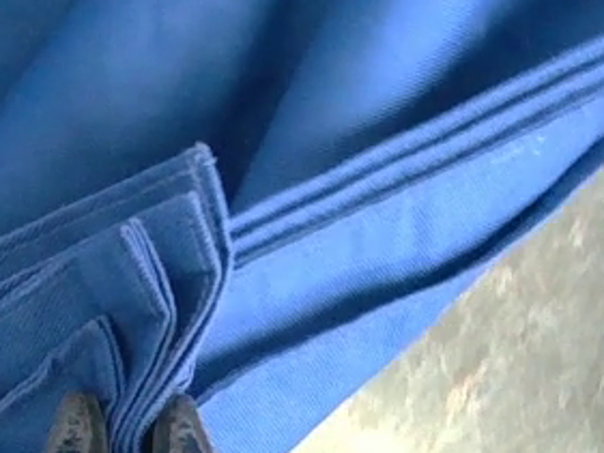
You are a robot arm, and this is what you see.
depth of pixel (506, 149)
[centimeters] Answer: Roughly 17.9cm.
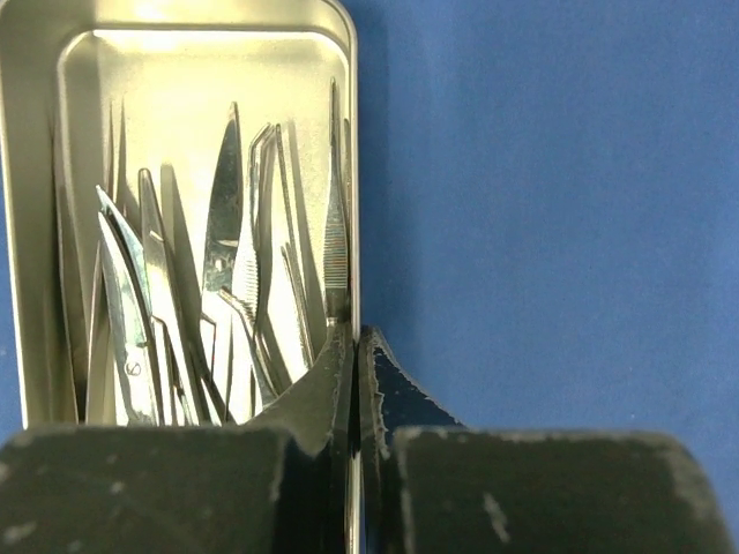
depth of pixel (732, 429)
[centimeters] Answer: Roughly 17.7cm.
